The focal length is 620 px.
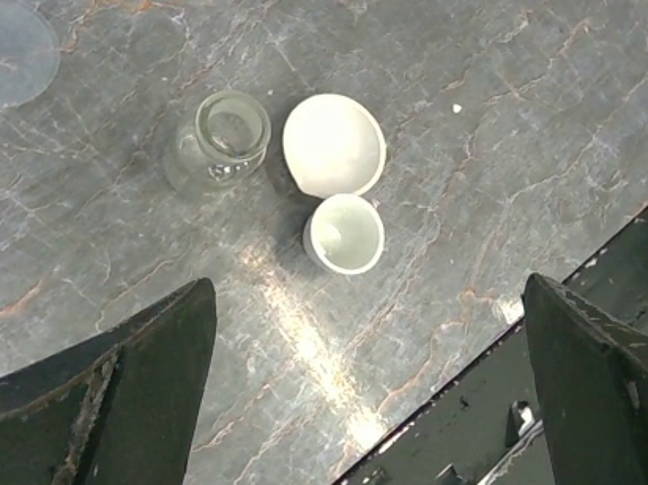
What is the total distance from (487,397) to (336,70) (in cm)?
23.9

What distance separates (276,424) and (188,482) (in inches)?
2.16

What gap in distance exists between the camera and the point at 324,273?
0.381m

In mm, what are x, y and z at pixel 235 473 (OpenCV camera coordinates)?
(-48, 127, 349)

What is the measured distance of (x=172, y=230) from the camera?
1.158 ft

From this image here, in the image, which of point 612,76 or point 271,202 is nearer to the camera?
point 271,202

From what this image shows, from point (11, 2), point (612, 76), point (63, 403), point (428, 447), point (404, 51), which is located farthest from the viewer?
point (612, 76)

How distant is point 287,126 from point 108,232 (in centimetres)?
11.4

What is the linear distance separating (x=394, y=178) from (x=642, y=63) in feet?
0.897

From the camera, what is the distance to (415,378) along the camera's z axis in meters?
0.394

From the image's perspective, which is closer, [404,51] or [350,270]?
[350,270]

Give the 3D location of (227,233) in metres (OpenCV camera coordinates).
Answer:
(-0.055, -0.005, 0.364)

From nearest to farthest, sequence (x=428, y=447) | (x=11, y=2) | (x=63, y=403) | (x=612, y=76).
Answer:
1. (x=63, y=403)
2. (x=11, y=2)
3. (x=428, y=447)
4. (x=612, y=76)

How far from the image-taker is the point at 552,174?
454 millimetres

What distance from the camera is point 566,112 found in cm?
46.7

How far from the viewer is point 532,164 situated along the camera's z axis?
1.471 feet

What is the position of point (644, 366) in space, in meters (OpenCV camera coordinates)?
(0.046, 0.018, 0.085)

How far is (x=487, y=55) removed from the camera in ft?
1.464

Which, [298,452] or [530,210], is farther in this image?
[530,210]

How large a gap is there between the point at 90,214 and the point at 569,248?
33.0 centimetres

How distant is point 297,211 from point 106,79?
0.429 ft

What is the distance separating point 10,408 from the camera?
0.078 meters

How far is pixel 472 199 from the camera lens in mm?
425
